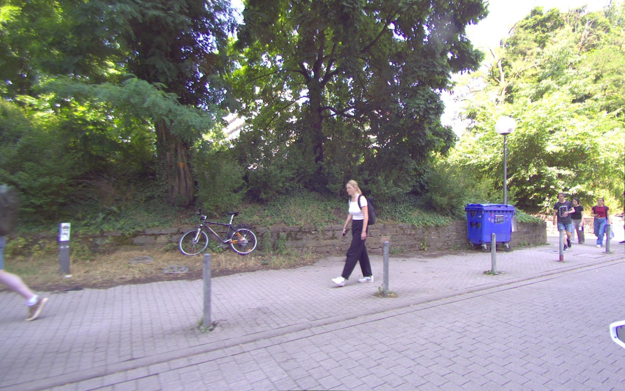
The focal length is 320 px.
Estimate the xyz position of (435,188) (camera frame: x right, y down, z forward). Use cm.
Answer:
(372, -28, 987)

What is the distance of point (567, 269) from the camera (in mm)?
6716

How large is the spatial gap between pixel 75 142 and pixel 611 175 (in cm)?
2279

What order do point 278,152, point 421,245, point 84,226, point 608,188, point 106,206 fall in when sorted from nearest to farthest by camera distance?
1. point 84,226
2. point 106,206
3. point 278,152
4. point 421,245
5. point 608,188

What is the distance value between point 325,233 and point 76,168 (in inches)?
237

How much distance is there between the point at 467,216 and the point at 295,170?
17.7ft

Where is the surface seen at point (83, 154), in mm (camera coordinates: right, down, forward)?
(-5508, -997, 7625)

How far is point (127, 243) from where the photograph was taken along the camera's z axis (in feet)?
22.1

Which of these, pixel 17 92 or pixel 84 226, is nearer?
pixel 84 226

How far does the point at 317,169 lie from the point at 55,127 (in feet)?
24.4

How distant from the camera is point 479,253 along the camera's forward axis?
8.22 meters

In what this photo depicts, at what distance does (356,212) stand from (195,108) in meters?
3.63

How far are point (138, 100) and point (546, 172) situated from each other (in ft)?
58.1

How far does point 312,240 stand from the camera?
8.10 m

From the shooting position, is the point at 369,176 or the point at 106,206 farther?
the point at 369,176

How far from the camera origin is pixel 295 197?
9013 mm

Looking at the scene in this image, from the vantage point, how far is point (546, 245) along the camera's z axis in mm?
10063

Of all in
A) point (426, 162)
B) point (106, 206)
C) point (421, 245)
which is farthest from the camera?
point (426, 162)

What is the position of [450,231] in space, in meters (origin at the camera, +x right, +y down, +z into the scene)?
(4.11, 0.96, 9.69)

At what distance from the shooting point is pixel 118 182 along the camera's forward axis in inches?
321

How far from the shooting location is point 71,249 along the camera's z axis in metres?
6.17

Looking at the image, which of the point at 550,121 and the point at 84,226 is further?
the point at 550,121

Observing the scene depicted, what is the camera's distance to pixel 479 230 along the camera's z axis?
9289mm
